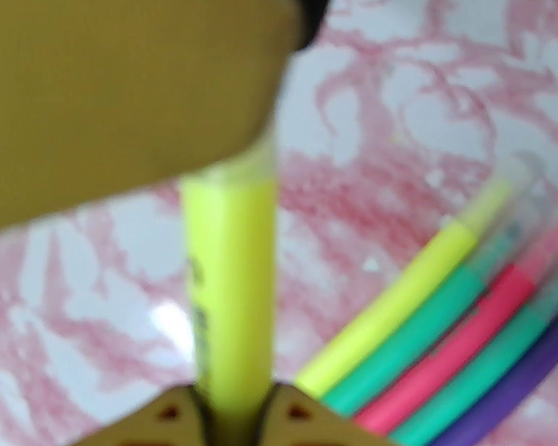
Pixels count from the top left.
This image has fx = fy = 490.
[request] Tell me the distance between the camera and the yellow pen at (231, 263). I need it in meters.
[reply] About 0.071 meters
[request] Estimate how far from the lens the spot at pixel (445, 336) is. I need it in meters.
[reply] About 0.177 meters
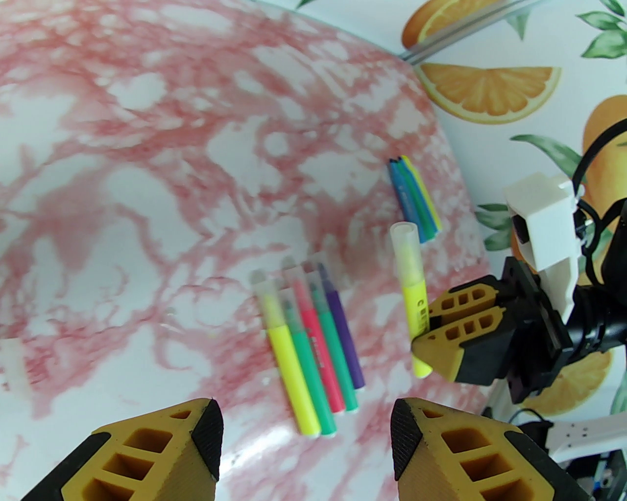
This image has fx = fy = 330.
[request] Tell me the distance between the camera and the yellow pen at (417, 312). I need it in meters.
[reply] About 0.196 meters
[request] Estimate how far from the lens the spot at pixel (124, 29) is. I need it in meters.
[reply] About 0.210 meters
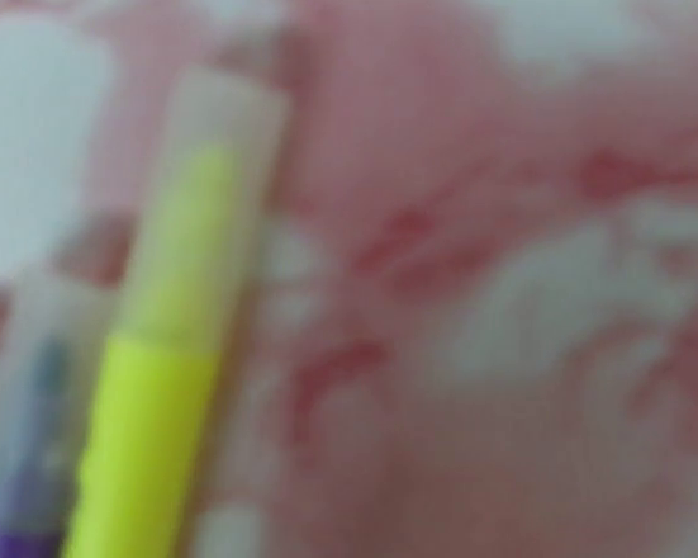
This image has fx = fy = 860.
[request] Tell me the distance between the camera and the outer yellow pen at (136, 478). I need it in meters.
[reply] About 0.105 meters
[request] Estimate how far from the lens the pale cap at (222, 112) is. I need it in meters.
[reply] About 0.114 meters
